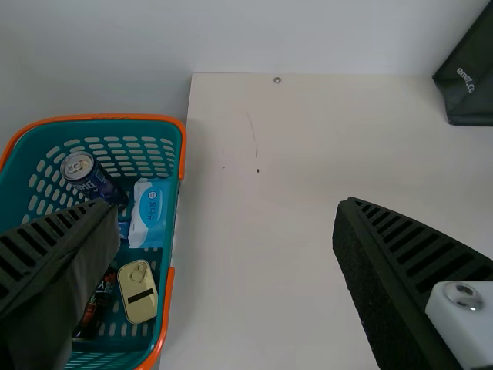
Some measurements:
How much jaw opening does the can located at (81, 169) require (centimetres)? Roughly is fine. 5 centimetres
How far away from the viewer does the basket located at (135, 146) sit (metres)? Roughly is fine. 0.55 metres
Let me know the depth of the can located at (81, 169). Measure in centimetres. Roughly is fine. 49 centimetres
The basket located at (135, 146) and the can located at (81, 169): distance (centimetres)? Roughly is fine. 10 centimetres
